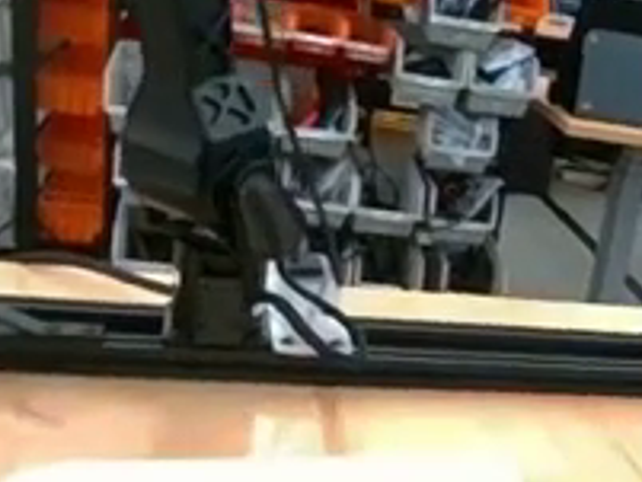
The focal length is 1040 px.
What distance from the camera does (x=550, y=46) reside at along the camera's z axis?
2.35 meters

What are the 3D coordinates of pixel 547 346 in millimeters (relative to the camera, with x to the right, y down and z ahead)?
(162, 75, 732)

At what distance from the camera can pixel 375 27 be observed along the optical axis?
7.372ft

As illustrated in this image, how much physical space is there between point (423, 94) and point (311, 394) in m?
1.64

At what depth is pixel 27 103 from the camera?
2.53m

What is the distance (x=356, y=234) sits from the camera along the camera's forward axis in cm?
233.2

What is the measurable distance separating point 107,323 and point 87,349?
0.137 ft

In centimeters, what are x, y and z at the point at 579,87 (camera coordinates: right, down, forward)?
(55.5, -33.3, 222.8)

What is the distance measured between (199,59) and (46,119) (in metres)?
2.06

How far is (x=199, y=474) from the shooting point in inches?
15.84

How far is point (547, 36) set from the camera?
2.32 meters

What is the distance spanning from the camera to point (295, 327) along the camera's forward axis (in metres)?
0.67

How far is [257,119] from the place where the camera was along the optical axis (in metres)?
0.64

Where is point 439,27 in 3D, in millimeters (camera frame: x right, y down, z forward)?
(246, -431, 2173)

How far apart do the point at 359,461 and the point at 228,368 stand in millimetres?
254

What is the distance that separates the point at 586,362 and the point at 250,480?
361 mm

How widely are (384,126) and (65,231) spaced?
80.9 cm

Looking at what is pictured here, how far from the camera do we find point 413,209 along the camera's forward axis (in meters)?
2.32
